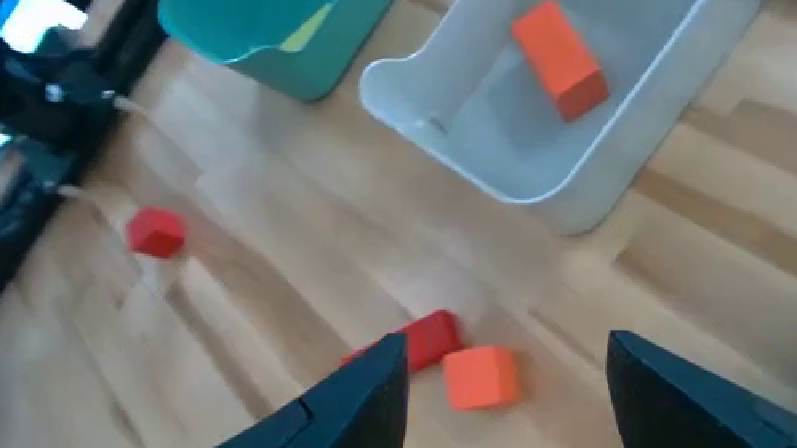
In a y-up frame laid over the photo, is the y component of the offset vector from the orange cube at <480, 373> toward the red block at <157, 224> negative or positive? Positive
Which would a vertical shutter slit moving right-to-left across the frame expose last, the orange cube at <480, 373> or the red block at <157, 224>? The red block
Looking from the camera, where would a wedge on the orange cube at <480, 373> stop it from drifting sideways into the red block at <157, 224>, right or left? Left
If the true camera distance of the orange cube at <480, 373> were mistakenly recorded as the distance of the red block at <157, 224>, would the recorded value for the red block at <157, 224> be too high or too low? Too low
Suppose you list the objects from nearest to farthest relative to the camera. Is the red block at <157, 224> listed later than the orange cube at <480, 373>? Yes
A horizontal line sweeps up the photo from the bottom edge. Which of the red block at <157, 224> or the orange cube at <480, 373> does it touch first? The orange cube
